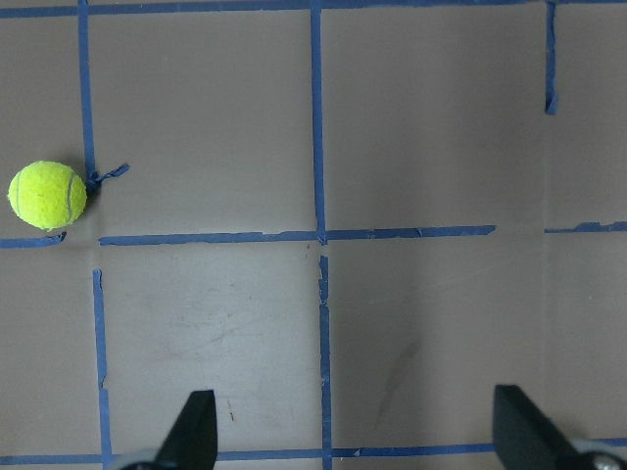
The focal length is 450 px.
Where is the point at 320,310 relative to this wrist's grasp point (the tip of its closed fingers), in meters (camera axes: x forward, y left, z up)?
(0.326, 0.009, -0.024)

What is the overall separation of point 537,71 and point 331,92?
21.6 cm

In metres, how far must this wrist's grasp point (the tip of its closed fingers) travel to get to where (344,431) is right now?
0.37

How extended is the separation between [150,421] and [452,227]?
1.273ft

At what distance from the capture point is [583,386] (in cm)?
49.4

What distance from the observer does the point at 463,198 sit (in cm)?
48.1

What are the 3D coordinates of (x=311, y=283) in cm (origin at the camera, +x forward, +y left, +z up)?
(48.5, 0.7, -5.3)

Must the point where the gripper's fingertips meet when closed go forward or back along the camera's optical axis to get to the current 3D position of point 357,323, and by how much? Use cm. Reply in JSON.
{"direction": "forward", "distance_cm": 32.8}

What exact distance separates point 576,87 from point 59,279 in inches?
22.98

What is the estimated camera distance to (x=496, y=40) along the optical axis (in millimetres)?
471

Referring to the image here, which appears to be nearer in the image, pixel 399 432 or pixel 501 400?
pixel 501 400

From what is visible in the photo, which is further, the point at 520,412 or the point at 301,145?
the point at 301,145

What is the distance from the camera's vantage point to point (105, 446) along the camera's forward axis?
49.4 centimetres

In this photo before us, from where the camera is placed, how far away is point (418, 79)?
47.3cm

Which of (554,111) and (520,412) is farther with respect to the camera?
(554,111)

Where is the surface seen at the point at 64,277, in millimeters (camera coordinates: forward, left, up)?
(483, 271, -46)

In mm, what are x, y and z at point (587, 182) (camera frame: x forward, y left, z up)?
(480, -286, 55)

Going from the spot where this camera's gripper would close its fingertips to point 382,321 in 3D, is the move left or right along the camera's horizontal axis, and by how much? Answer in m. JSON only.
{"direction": "right", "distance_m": 0.058}

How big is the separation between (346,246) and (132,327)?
0.24 m

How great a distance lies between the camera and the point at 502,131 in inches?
18.76

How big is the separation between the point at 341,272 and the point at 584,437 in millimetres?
326

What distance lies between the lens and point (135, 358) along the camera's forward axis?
48.9 cm

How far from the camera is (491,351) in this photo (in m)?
0.49

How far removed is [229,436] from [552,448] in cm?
44.7

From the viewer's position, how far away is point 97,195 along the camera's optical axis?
0.48 meters
